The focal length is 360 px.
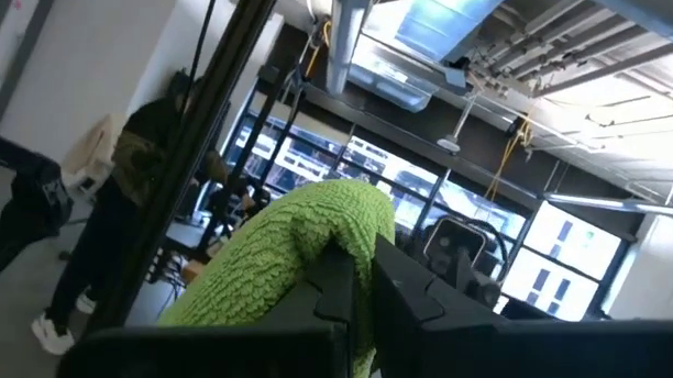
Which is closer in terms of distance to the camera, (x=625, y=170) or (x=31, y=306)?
(x=31, y=306)

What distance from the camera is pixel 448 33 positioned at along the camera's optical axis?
2242 mm

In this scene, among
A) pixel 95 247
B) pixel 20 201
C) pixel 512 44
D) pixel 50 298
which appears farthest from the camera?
pixel 512 44

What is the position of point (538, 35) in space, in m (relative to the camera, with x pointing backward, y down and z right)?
(-2.485, -1.072, 1.409)

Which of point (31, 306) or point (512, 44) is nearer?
point (31, 306)

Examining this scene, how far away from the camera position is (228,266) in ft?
0.28

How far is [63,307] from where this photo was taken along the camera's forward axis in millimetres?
2030

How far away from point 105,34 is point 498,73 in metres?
3.99

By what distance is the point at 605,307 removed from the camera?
477.7 cm

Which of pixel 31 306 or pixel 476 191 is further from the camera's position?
pixel 476 191

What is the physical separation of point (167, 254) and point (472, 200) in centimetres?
426.0

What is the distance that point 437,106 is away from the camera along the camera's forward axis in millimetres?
4867

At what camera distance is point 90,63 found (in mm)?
3705

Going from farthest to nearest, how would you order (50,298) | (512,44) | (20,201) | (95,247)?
(512,44) → (50,298) → (95,247) → (20,201)

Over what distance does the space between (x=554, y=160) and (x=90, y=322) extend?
5350mm

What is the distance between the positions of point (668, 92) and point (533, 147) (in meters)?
2.01

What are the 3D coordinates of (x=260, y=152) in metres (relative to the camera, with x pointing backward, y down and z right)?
(-4.312, -0.447, -0.925)

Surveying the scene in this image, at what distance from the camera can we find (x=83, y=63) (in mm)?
3708

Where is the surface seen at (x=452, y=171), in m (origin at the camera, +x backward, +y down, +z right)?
(-4.933, -0.237, 1.590)

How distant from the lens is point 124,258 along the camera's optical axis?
47.4 centimetres

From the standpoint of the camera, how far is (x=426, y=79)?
3.49 m

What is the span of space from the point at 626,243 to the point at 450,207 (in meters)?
2.43

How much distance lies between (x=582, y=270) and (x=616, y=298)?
48.0cm
